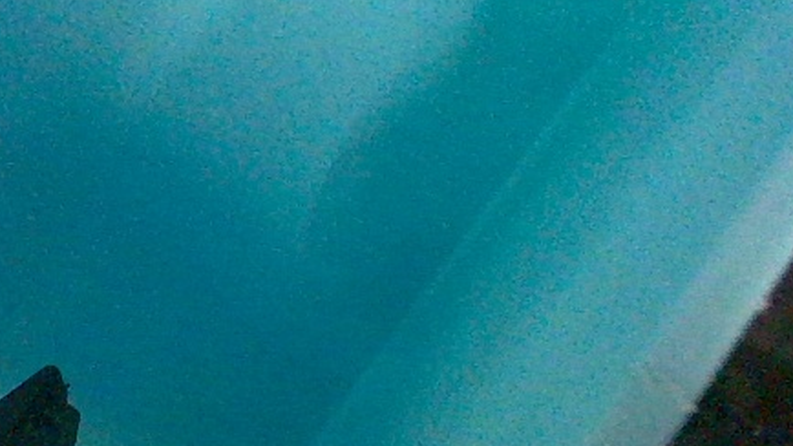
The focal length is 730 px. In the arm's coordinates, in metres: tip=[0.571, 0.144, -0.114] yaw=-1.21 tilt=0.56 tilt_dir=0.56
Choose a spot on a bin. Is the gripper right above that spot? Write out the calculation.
Bin: pixel (163, 143)
Going straight down, the gripper lands at: (381, 343)
Gap right in the picture ≈ -0.048 m
Gap up in the picture ≈ 0.042 m
Picture right, in the arm's axes = (cos(yaw), sin(yaw)) = (cos(-1.21), sin(-1.21)) = (0.353, -0.936)
Picture up, in the arm's axes = (-sin(yaw), cos(yaw)) = (0.936, 0.353)
Move = gap right * picture right + gap up * picture up = -0.048 * (0.353, -0.936) + 0.042 * (0.936, 0.353) = (0.022, 0.060) m
Target = tip + move = (0.571, 0.144) + (0.022, 0.060) = (0.593, 0.204) m
Distance to move = sqrt(0.022^2 + 0.060^2) = 0.064 m
Lined up (within 0.02 m)? 0.064 >= 0.02, so no
